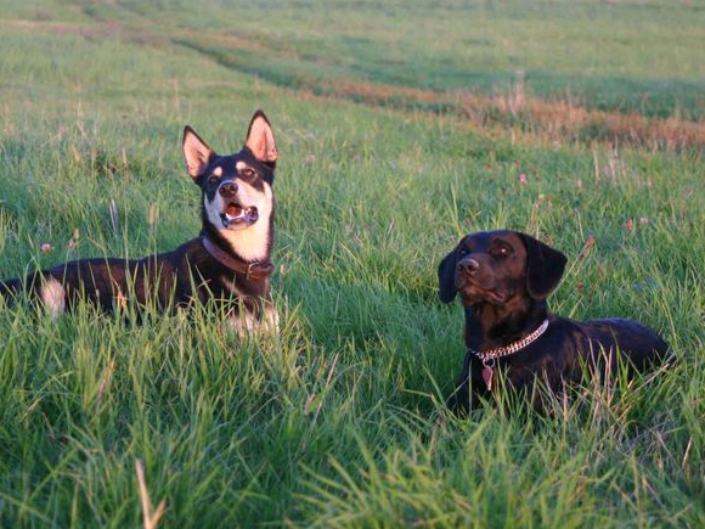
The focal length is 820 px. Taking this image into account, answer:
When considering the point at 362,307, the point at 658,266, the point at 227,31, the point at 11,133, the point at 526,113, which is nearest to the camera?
the point at 362,307

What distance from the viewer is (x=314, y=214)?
5978mm

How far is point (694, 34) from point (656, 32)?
147 cm

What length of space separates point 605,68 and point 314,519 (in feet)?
78.7

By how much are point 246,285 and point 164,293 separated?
0.43 m

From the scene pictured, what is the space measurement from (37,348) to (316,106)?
1233 cm

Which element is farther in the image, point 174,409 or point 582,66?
point 582,66

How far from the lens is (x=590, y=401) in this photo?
3.20 metres

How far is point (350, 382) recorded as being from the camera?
3365 millimetres

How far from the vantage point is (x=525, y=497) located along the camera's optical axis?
6.67ft

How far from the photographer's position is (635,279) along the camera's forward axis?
4.76m

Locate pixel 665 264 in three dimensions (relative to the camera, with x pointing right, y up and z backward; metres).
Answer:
(1.91, 0.00, -5.05)

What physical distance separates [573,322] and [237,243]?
1.78 metres

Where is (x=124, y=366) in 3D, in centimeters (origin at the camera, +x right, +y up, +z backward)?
(-82, -37, -293)

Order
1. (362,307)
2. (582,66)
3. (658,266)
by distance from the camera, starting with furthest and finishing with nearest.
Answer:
(582,66), (658,266), (362,307)

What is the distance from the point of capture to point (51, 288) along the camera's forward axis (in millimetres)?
3956

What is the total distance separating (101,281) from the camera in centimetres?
430

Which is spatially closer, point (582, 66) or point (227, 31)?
point (582, 66)

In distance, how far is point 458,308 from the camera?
172 inches

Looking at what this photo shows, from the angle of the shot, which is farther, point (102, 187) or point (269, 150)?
point (102, 187)

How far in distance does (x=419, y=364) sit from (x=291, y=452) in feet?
4.01

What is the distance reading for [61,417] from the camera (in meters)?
2.60

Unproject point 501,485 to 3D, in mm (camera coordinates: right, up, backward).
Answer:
(391, -581, -2154)
